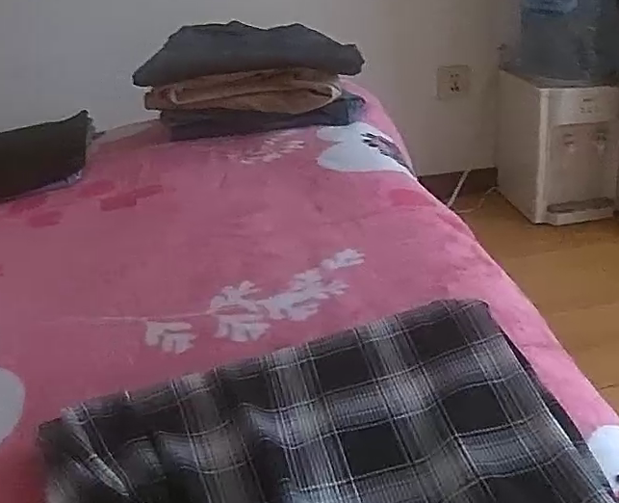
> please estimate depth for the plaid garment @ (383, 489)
Approximately 32 cm.
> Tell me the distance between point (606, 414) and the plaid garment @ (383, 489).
Approximately 14 cm.
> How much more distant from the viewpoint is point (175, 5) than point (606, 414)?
Approximately 133 cm.
